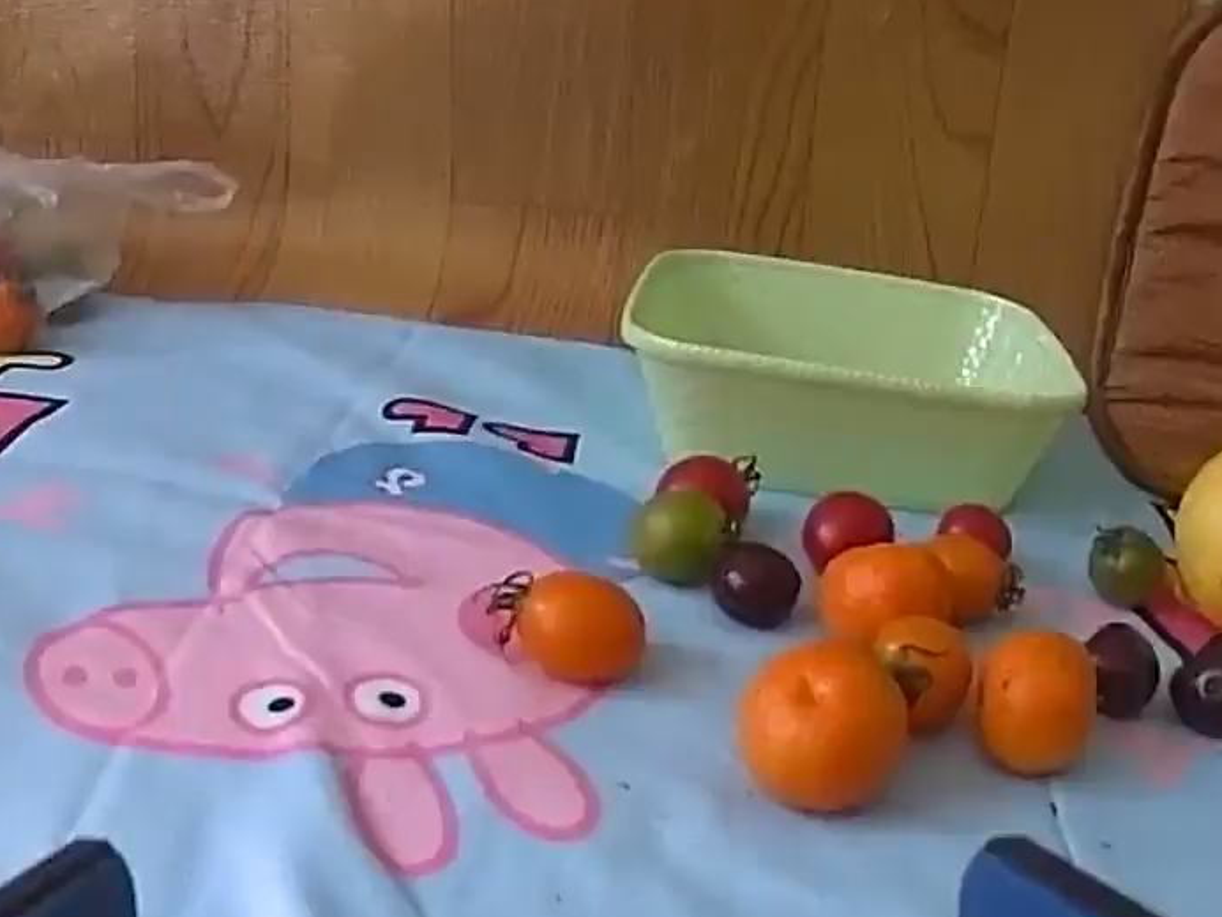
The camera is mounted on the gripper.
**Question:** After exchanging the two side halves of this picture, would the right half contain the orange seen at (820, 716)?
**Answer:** no

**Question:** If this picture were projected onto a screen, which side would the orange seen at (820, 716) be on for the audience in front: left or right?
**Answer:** right

